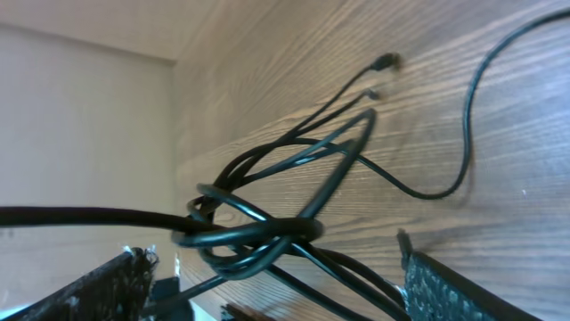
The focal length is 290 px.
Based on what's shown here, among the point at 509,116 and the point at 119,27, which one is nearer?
the point at 509,116

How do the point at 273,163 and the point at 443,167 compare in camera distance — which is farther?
the point at 273,163

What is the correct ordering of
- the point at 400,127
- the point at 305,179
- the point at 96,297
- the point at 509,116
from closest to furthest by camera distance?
the point at 96,297
the point at 509,116
the point at 400,127
the point at 305,179

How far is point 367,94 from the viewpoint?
0.346 m

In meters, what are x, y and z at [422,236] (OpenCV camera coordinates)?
(0.141, 0.078, 0.289)

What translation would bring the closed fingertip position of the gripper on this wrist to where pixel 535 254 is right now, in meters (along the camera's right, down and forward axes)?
(0.192, 0.037, 0.122)

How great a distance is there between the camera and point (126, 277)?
0.077 m

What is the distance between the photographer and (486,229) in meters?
0.243

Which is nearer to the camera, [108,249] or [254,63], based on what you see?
[254,63]

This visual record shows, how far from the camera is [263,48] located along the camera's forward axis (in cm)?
54.4

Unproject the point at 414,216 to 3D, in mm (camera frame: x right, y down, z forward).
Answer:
(136, 59, 296)

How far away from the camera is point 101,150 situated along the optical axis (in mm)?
913

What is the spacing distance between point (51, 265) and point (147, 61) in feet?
2.307

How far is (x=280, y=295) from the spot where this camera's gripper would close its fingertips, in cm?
44.2

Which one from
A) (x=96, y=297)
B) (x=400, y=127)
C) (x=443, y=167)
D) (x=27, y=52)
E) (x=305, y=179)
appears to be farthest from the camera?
(x=27, y=52)

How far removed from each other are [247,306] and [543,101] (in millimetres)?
575

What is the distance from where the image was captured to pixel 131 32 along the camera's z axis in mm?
847

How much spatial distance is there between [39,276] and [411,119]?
1.002m

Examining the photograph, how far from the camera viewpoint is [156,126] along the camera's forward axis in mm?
1021

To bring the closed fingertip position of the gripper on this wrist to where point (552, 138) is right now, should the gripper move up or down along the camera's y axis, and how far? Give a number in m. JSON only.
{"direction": "up", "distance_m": 0.050}

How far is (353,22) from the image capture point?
36.6cm

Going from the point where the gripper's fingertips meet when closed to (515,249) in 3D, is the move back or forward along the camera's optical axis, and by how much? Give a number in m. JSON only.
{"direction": "forward", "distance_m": 0.132}

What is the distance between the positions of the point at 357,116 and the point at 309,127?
9.3 cm

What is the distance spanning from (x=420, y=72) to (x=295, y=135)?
0.679 ft

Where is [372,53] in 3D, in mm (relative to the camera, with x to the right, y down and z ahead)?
(107, -124, 341)

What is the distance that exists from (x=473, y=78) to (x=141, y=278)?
0.949 feet

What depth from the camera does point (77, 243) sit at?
0.840 metres
